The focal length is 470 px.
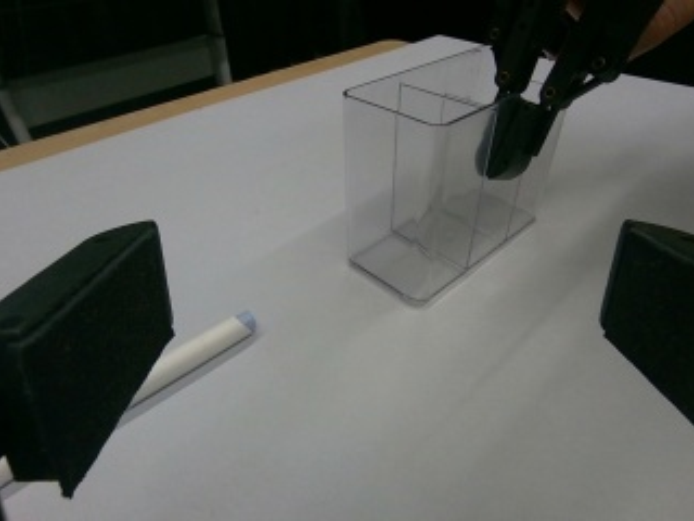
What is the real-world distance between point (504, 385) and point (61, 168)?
391 mm

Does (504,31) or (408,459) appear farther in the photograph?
(504,31)

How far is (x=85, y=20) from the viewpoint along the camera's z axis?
167.8 centimetres

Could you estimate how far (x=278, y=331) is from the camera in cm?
24.9

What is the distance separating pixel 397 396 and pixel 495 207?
0.120 m

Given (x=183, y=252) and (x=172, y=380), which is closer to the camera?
(x=172, y=380)

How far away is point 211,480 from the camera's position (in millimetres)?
187

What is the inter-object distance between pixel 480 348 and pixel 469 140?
0.334 ft

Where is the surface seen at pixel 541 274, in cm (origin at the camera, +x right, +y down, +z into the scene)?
(11.5, 0.8, 27.8)

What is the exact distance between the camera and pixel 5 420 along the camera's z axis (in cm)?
5.9

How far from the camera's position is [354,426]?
20.4 centimetres

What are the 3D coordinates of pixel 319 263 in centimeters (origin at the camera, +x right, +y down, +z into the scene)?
(-1.7, 0.2, 29.2)

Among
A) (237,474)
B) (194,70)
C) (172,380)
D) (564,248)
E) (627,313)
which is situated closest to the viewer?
(627,313)

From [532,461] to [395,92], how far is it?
18.7cm

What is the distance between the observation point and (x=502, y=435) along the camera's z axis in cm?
19.8

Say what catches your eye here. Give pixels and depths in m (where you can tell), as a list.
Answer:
- pen (187, 359): 0.223 m
- clear box (413, 207)

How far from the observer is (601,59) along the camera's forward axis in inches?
8.12

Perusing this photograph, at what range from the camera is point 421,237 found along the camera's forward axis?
9.17 inches
